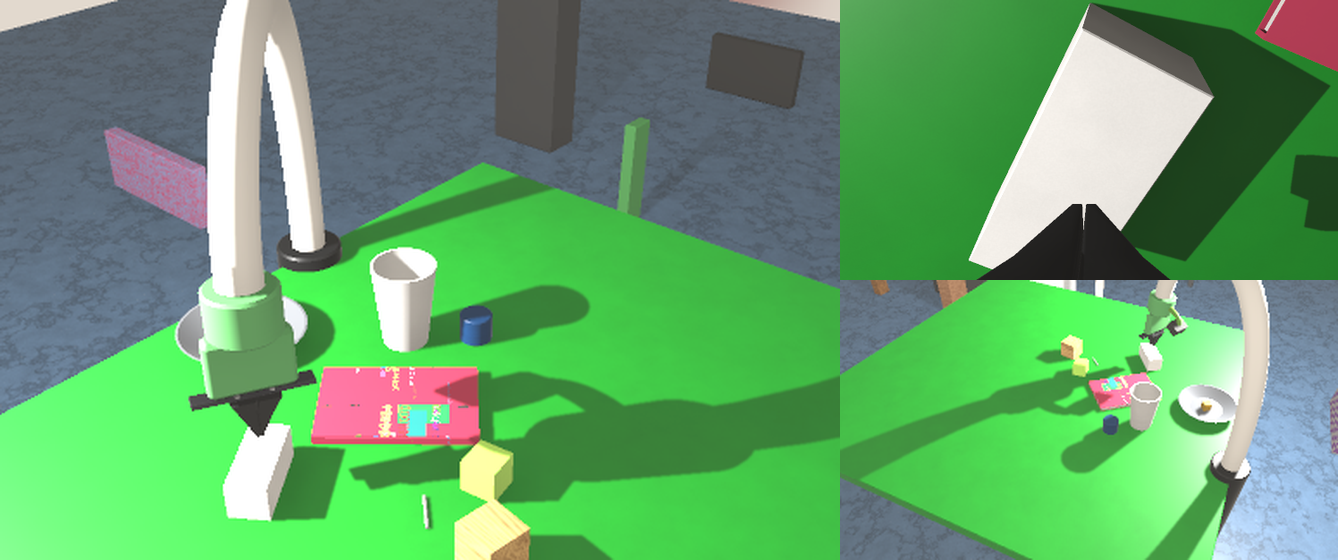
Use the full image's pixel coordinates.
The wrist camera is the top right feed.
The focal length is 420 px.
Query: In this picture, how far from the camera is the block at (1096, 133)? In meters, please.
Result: Looks like 0.127 m.
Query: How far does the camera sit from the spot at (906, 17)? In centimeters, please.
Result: About 15.5 cm from the camera.
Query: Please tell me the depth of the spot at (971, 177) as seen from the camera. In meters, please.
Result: About 0.186 m.
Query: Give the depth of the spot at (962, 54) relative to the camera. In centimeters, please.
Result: Roughly 16.0 cm.
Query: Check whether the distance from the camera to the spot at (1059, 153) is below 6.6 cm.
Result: No
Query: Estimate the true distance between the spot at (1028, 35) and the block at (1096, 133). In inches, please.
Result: ~2.1 in
